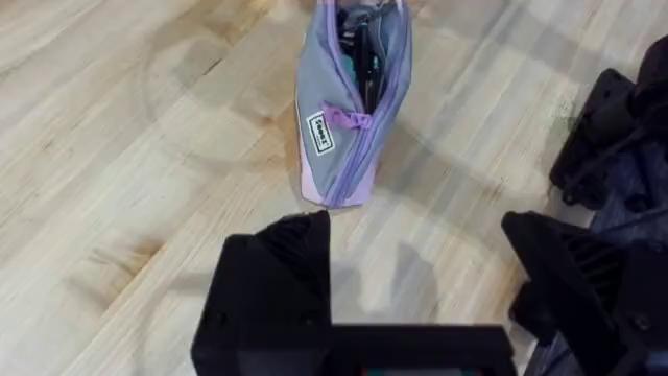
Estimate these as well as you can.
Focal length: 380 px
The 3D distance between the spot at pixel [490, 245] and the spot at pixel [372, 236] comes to 13.3 cm.
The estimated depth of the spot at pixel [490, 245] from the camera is 41.4 cm.
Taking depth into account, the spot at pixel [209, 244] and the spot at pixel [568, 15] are 56.6 cm apart.
